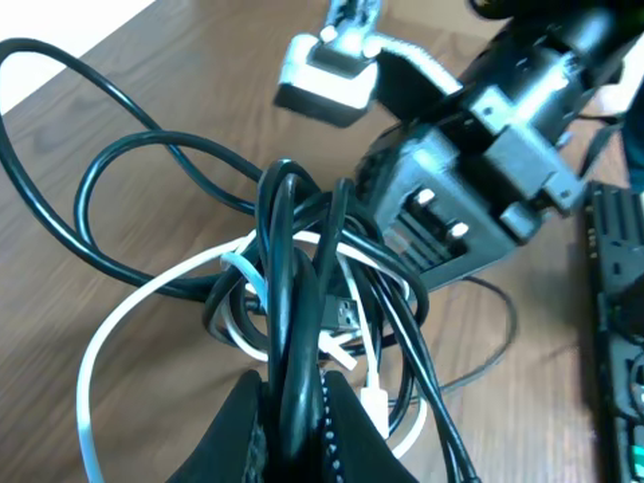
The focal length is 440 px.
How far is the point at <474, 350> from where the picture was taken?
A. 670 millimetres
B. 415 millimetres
B.
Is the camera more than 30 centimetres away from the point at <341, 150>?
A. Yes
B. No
A.
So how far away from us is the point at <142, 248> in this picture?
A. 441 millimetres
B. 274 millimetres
A.
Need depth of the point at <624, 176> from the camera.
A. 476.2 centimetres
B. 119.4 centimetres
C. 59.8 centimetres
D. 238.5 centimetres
C.
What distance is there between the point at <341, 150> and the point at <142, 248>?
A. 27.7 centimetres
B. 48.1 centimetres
A.
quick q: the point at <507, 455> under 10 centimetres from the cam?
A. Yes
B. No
B.
